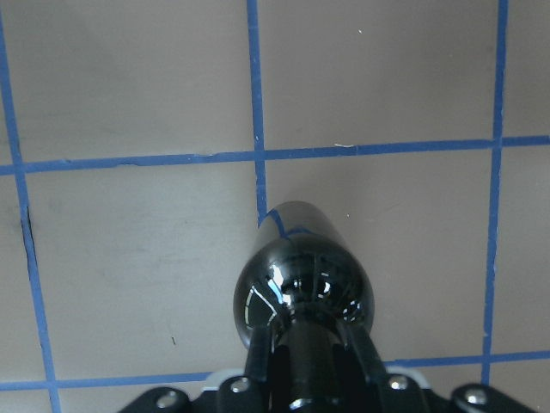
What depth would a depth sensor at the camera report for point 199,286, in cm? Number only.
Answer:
42.0
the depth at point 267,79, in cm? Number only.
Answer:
38.6
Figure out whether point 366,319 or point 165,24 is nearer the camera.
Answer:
point 366,319
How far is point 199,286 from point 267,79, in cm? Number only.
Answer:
22.3
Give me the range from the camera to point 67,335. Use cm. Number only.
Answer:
42.6
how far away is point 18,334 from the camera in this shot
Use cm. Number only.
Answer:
42.4
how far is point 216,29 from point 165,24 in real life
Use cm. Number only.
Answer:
4.9
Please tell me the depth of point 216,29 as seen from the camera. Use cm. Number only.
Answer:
37.8
